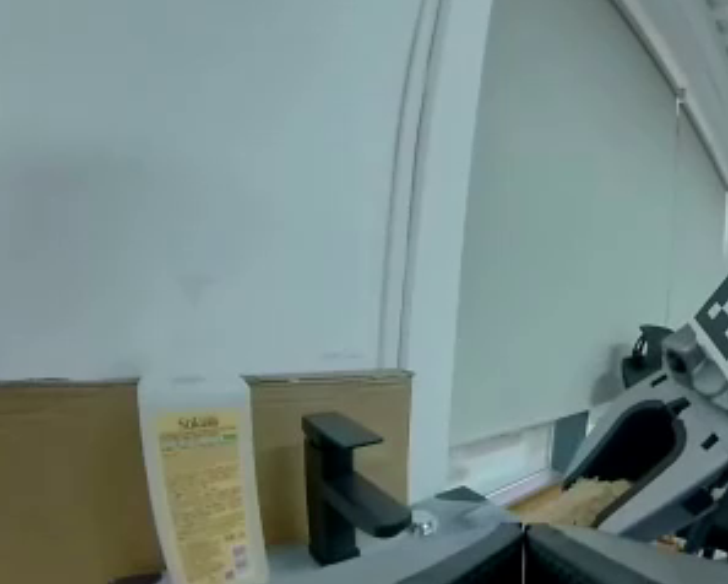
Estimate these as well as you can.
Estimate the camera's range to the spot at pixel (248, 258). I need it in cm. 48.4
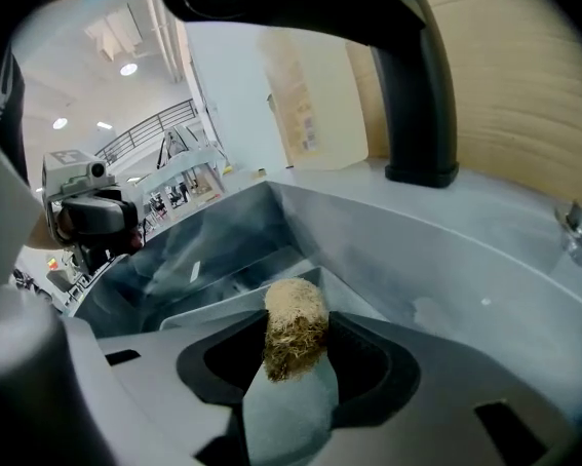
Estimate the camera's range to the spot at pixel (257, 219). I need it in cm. 26.5
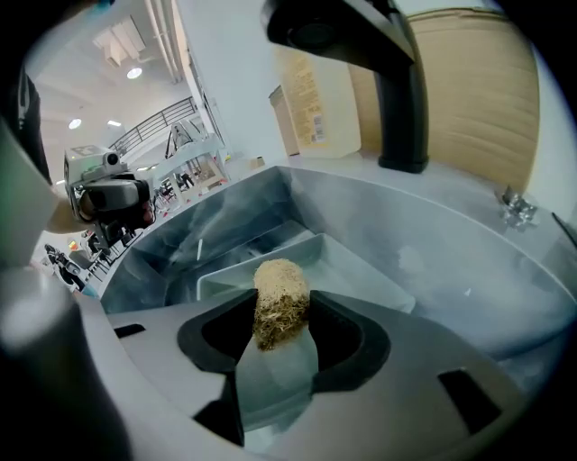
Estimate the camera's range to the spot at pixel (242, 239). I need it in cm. 29.5
